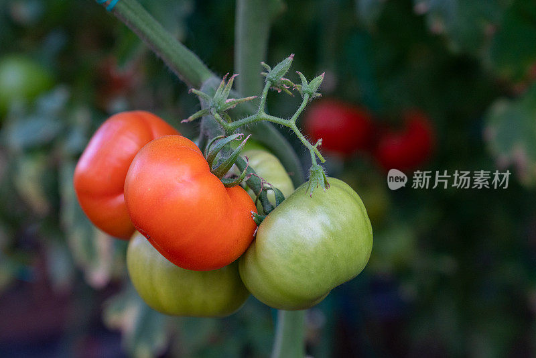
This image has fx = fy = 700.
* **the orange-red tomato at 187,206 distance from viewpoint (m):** 0.329
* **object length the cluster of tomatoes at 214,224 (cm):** 14.8
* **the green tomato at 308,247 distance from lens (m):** 0.340
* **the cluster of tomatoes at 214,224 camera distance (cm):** 33.6
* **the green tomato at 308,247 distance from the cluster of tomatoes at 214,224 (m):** 0.047
